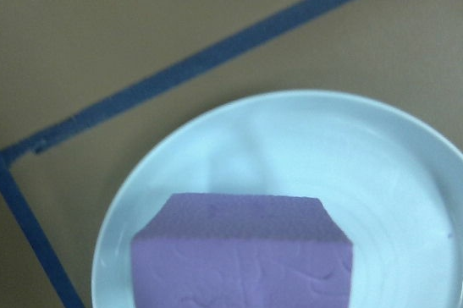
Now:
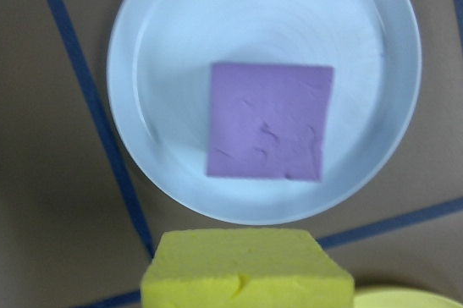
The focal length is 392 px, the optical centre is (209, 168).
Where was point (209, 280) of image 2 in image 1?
moved
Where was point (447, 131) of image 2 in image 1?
out of view
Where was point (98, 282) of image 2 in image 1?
out of view
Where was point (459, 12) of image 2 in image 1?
out of view
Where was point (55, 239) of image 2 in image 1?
out of view
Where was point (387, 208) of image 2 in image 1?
out of view
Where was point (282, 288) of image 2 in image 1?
moved
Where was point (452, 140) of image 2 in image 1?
out of view
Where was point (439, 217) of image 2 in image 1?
out of view
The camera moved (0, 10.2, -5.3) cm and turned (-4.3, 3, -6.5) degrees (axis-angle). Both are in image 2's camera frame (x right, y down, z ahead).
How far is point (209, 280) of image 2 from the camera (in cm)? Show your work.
Same point in image 1: it moved, so can't triangulate
Depth ≈ 11.5 cm
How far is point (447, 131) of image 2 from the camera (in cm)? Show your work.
Same point in image 1: out of view, so can't triangulate
Depth ≈ 26.1 cm
